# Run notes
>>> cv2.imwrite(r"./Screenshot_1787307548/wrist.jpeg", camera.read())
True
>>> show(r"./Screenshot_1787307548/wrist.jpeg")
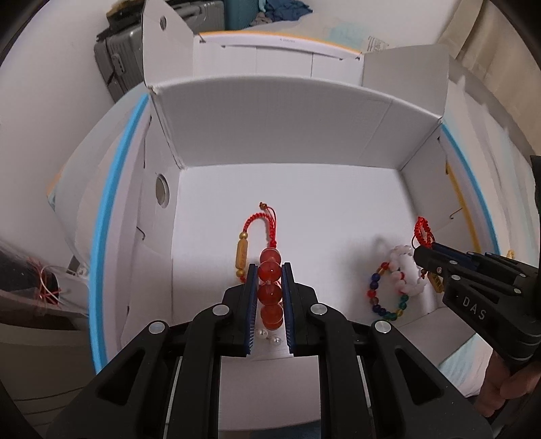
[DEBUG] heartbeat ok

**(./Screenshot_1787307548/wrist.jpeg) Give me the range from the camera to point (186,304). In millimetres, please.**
~183 millimetres

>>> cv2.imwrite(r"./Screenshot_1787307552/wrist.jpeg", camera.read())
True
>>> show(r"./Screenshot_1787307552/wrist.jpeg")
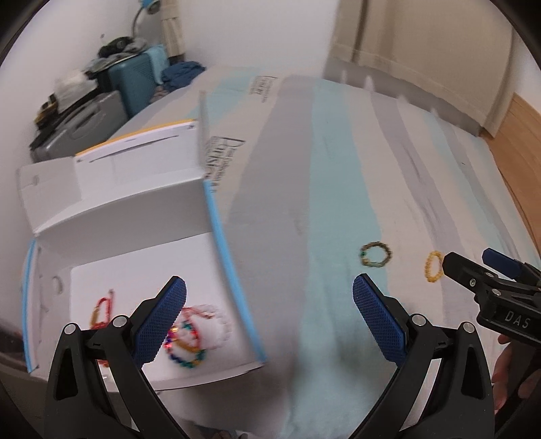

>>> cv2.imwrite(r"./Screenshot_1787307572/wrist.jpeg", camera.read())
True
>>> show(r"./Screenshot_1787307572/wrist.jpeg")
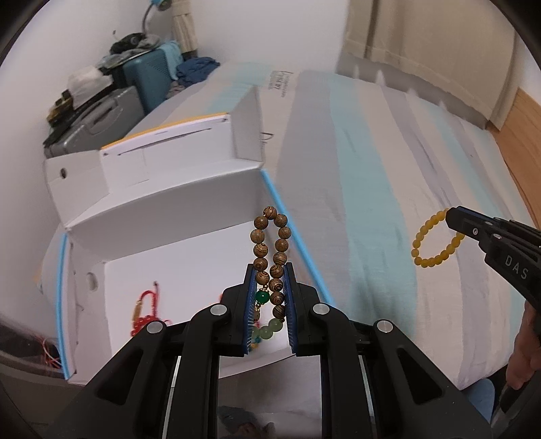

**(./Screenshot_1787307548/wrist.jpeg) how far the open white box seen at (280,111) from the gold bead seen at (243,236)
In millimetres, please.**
~130 millimetres

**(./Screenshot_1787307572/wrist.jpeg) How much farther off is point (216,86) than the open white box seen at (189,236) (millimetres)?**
~446 millimetres

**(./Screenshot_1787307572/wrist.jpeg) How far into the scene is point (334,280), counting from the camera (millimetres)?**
~312 millimetres

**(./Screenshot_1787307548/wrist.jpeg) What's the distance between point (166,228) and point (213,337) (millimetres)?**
~158 millimetres

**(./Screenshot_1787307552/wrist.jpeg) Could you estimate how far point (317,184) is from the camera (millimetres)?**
~443 millimetres

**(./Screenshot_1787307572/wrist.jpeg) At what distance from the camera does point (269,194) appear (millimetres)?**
~274 millimetres

